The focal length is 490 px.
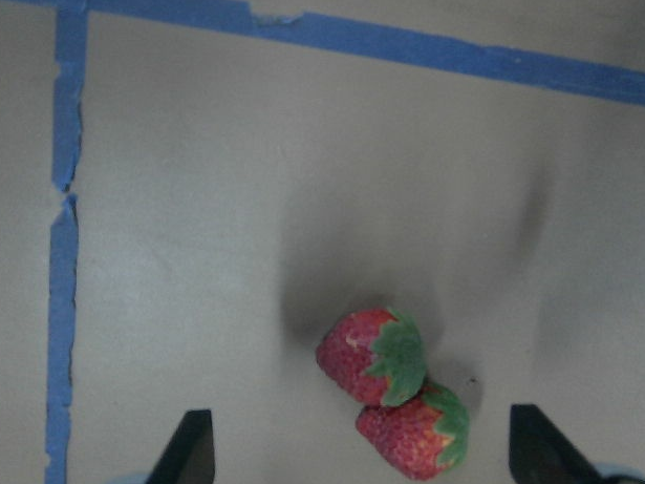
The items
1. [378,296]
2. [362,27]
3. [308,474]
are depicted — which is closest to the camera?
[362,27]

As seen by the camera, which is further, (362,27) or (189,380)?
(189,380)

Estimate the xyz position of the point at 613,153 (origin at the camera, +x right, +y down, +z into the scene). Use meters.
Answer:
(0.094, -0.028, 0.157)

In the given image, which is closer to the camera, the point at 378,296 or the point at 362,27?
the point at 362,27

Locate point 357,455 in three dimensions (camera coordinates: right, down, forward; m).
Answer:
(0.014, 0.083, 0.190)

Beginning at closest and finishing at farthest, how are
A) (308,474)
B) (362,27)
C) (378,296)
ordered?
(362,27), (378,296), (308,474)

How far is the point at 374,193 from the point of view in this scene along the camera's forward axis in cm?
16.2

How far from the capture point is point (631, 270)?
6.59 inches

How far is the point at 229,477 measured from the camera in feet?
0.63

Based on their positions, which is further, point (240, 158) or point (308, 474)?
point (308, 474)

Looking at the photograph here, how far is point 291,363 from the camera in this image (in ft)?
0.59

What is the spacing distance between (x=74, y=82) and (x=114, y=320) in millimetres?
82

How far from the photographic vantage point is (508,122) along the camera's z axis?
155mm

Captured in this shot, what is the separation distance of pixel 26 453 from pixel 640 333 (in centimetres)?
23.8

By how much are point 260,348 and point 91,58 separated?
0.11 meters

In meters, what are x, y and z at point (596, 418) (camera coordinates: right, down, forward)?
(0.103, 0.067, 0.183)

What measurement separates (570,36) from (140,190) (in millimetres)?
144

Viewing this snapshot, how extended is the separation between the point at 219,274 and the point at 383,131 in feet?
0.24

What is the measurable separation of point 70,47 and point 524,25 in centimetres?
14.0

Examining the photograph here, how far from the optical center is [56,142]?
0.16m

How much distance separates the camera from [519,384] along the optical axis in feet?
0.59

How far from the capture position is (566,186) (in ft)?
0.53

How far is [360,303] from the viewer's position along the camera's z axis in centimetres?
17.3
